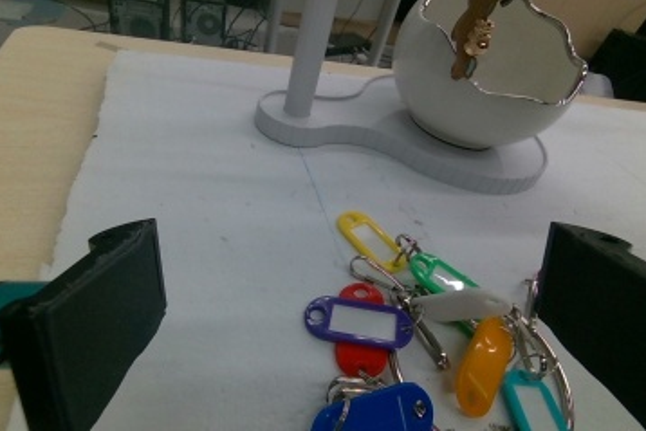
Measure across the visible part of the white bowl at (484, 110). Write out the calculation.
Physical size: about 13.1 cm
Edge pixels: (396, 73), (585, 73)
Size in the image = 585 - 396 = 189 px
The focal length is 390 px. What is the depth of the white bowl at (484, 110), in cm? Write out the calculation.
Depth = focal length * physical size / size in the image = 390 * 13.1 / 189 = 27.0 cm
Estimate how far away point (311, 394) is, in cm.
15.1
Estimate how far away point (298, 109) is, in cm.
27.8
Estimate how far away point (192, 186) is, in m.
0.223
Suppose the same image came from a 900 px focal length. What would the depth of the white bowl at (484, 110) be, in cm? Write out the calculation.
Depth = focal length * physical size / size in the image = 900 * 13.1 / 189 = 62.4 cm
